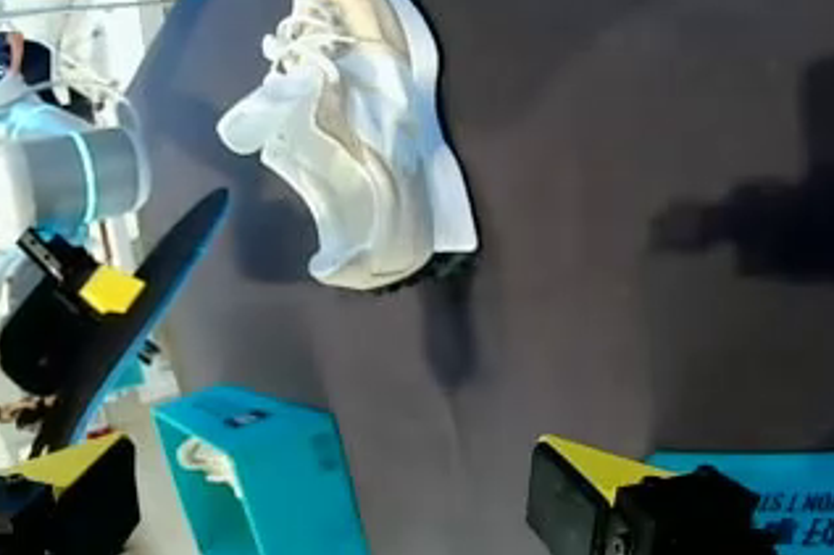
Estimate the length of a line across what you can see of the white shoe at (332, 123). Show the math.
Real size ≈ 16.0 cm
Edges: (227, 146), (435, 101)
Apparent size = √((435 − 227)² + (146 − 101)²) = 213 px
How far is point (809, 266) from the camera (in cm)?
21.7
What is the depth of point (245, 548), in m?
0.848
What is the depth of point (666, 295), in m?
0.296
